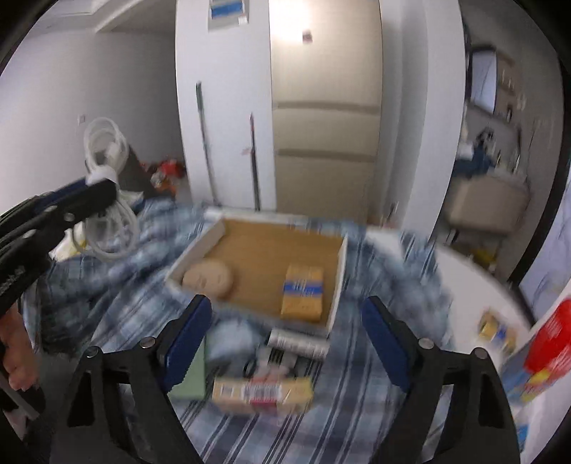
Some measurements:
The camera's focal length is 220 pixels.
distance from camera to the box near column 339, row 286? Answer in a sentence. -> I'd estimate 28.1 cm.
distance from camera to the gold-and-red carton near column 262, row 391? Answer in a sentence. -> I'd estimate 15.6 cm.
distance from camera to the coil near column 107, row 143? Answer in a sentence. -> I'd estimate 11.2 cm.
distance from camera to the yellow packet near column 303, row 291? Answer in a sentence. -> I'd estimate 30.1 cm.
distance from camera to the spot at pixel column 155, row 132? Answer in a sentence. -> I'd estimate 256.8 cm.
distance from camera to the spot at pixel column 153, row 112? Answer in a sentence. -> I'd estimate 239.9 cm.
